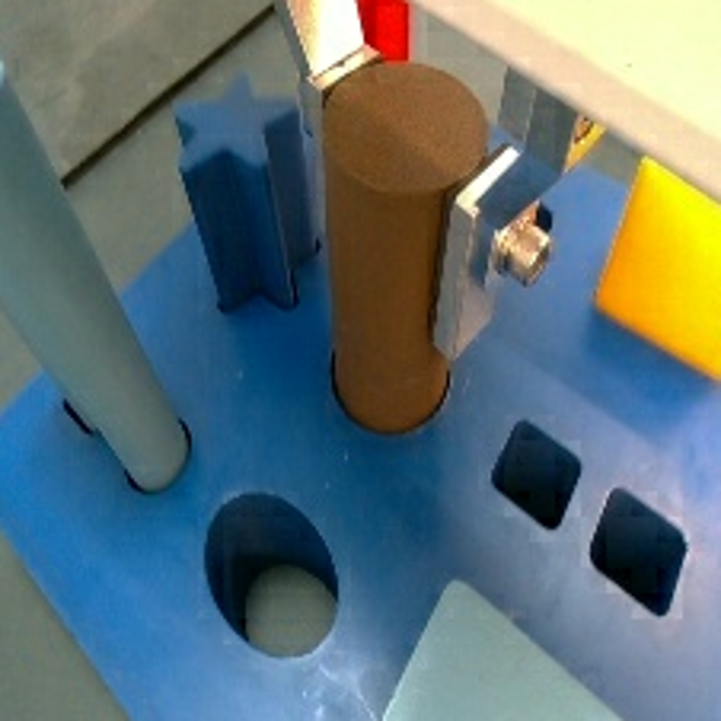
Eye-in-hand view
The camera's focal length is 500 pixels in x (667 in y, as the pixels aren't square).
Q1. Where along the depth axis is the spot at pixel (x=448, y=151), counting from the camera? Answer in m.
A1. 0.113 m

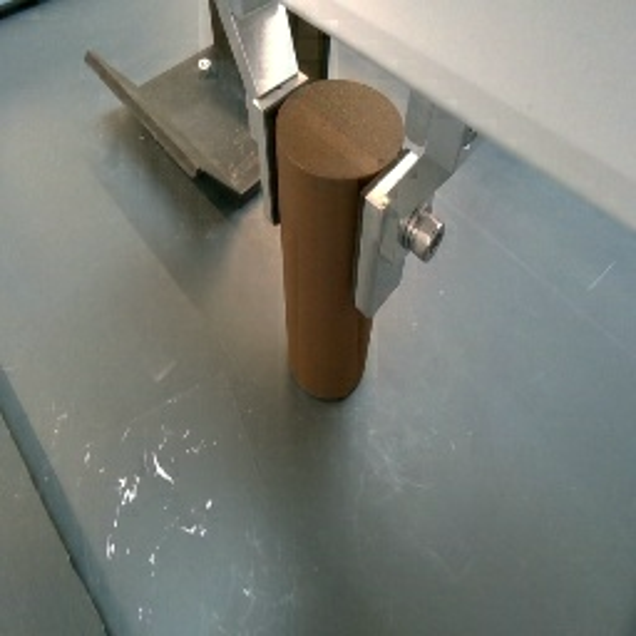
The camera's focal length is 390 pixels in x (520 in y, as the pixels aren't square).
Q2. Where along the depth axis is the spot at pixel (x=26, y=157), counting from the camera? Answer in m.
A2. 0.259 m

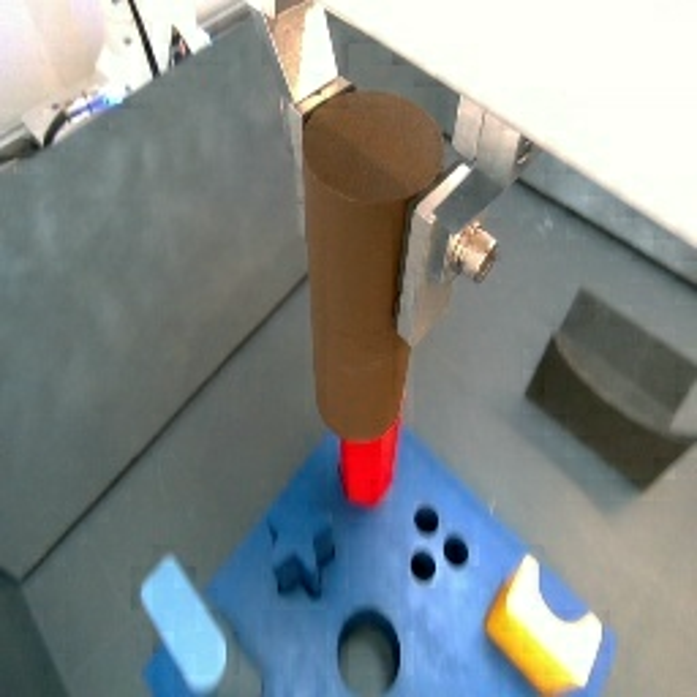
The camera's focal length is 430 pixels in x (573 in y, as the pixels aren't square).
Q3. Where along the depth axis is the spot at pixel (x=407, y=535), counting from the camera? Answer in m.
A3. 0.320 m

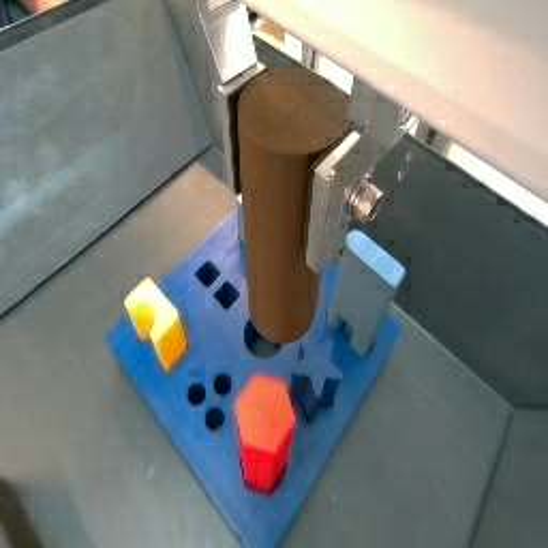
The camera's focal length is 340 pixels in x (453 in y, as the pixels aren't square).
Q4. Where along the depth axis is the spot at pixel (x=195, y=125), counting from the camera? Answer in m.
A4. 0.553 m

